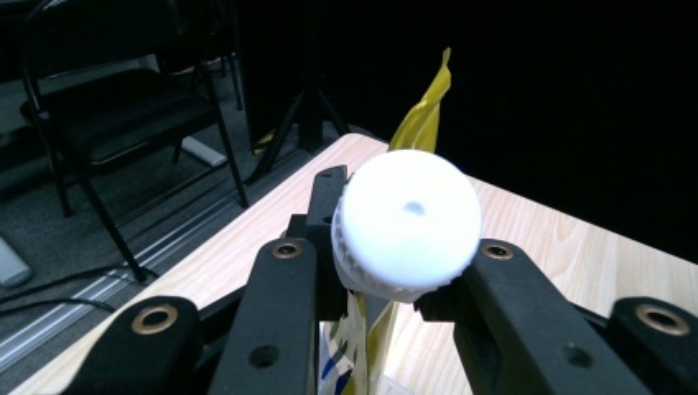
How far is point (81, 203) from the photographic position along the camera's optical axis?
1.275 m

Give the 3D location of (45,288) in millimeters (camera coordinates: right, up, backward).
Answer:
(-861, -264, -1008)

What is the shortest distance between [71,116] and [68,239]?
0.448 m

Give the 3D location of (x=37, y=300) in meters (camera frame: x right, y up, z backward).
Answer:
(-0.861, -0.289, -0.982)

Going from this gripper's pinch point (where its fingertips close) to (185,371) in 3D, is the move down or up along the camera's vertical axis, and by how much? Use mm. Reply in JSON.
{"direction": "down", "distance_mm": 22}

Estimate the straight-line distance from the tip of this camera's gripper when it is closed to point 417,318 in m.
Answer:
0.268

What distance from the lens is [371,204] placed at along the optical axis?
7.3 centimetres

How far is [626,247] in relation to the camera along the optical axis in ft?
1.455

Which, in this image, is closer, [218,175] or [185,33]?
[185,33]

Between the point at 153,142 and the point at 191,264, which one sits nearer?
the point at 191,264

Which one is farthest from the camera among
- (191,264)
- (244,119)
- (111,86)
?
(244,119)

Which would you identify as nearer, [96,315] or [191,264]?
[191,264]

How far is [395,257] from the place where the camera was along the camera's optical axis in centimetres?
7.0

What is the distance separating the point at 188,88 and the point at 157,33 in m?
0.270

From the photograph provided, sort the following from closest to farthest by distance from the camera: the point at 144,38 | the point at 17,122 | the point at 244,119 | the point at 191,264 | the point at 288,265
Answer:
the point at 288,265 < the point at 191,264 < the point at 144,38 < the point at 17,122 < the point at 244,119

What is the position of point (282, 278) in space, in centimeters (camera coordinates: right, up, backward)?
(-1.3, -1.6, -6.9)

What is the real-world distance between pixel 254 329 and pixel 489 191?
1.647ft

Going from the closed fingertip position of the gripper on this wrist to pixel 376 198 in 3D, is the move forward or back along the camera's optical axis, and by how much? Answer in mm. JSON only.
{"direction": "back", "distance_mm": 39}

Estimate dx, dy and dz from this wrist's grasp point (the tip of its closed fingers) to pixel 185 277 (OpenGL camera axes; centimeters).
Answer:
(-17.7, -7.6, -25.2)

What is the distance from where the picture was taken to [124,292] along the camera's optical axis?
1.024 meters

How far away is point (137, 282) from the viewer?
1050mm

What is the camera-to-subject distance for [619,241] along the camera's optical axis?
453 mm

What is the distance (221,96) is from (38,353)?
4.739 ft

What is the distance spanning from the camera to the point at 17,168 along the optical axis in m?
1.388

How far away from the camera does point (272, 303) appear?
0.062 m

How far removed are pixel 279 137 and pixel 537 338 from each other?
1415 mm

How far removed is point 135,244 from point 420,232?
1309mm
